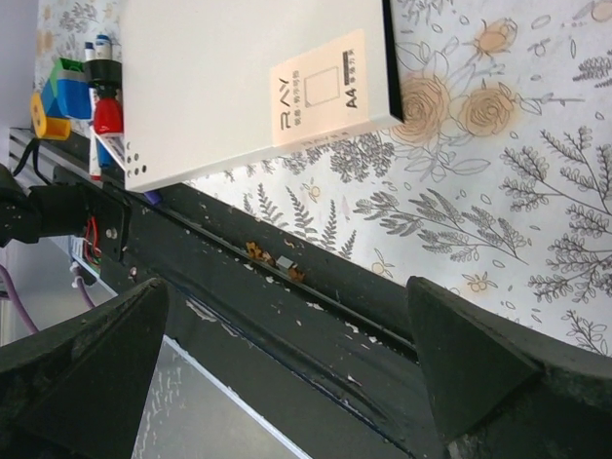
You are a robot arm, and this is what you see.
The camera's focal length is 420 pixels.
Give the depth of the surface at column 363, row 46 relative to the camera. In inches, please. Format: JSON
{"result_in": 10.3}

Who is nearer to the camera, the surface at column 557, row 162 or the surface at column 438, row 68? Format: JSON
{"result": "surface at column 557, row 162"}

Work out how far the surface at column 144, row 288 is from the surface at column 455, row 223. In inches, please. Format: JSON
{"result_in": 7.4}

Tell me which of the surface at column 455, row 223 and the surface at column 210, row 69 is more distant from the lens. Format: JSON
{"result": "surface at column 210, row 69"}

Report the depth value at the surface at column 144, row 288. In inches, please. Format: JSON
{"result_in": 5.1}

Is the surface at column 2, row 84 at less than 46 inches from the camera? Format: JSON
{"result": true}

